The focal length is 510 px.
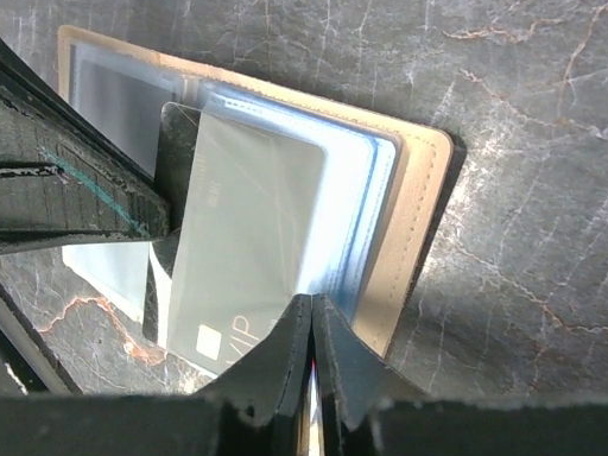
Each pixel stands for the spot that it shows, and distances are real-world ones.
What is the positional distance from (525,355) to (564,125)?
0.185 ft

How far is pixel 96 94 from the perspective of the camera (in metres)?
0.209

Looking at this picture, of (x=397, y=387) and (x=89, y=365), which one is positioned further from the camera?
(x=89, y=365)

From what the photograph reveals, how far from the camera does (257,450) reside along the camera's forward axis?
0.148 ft

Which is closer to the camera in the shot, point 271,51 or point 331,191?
point 331,191

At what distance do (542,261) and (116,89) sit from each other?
0.542 feet

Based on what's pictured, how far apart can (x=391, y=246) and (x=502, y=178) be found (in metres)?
0.035

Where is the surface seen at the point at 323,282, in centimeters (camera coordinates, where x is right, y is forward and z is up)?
(0.6, 15.3, -1.6)

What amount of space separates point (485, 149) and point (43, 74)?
218mm

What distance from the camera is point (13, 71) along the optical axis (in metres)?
0.147

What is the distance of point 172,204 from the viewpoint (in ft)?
0.591

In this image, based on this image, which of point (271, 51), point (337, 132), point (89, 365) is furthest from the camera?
point (89, 365)

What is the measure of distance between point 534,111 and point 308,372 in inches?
3.24

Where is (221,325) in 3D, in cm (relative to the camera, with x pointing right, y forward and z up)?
(-2.8, 17.4, -3.3)

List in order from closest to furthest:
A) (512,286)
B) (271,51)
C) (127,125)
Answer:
(512,286) < (271,51) < (127,125)

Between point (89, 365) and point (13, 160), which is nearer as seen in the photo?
point (13, 160)

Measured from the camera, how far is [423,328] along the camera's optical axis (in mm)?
141

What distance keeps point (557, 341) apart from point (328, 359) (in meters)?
0.063

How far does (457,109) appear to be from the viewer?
134 millimetres

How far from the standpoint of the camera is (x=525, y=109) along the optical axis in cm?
12.4

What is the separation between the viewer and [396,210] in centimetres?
14.2

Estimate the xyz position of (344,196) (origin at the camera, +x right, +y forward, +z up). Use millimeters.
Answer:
(12, 147, 9)

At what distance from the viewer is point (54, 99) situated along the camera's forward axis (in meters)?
0.152
